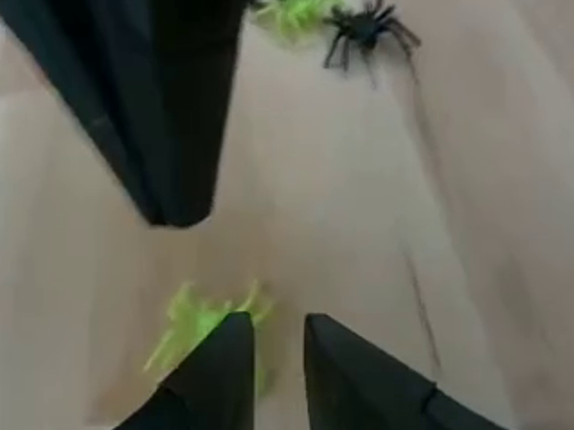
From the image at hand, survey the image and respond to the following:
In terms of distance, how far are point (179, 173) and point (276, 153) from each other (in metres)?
0.058

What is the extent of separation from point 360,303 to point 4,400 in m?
0.087

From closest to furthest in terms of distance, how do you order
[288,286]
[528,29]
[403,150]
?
[288,286], [403,150], [528,29]

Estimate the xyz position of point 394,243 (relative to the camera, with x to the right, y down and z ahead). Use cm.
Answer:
(2.6, 0.7, 14.5)

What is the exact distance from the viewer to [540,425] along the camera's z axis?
0.383 ft

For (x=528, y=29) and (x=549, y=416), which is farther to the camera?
(x=528, y=29)

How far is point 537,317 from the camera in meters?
0.130

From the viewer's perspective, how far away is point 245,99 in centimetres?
18.1

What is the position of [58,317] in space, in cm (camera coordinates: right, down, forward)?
(-5.8, 2.6, 14.2)

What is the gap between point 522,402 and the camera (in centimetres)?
12.0

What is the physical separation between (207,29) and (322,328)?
57mm

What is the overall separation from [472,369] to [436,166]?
2.19 inches

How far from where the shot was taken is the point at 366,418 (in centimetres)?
7.3

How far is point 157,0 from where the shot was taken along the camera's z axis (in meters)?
0.093

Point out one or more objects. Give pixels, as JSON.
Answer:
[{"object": "spider", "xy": [213, 322]}]

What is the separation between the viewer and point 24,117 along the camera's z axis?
0.189 m

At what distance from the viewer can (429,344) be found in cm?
12.9

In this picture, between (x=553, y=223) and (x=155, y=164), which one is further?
(x=553, y=223)
